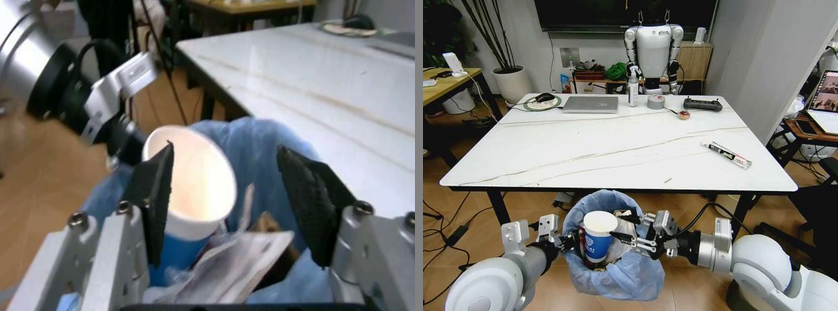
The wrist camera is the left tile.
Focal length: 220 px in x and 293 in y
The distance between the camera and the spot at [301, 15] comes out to one hundred seventy-four centimetres.
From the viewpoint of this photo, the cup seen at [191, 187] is twenty-one centimetres away.
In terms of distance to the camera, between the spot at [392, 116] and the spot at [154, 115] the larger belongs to the spot at [154, 115].
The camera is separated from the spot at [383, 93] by forty-five centimetres.
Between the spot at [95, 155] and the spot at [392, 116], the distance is one hundred seventy-six centimetres.
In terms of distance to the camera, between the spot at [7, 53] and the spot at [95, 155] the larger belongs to the spot at [95, 155].
